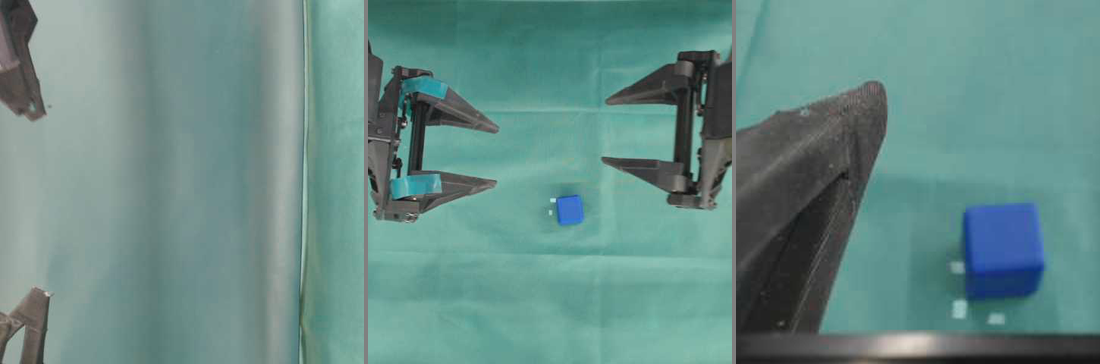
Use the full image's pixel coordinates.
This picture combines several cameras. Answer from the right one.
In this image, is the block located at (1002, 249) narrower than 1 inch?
no
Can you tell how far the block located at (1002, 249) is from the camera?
15.5 inches
